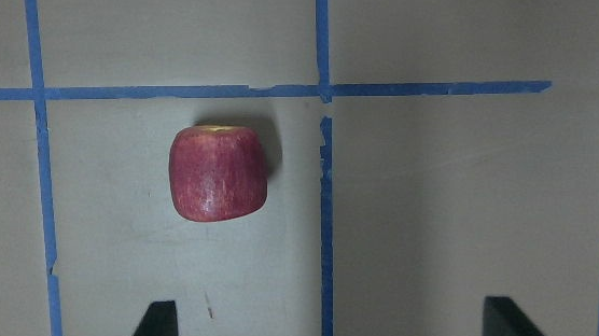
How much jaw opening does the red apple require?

2.8 in

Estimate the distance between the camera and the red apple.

13.8 in

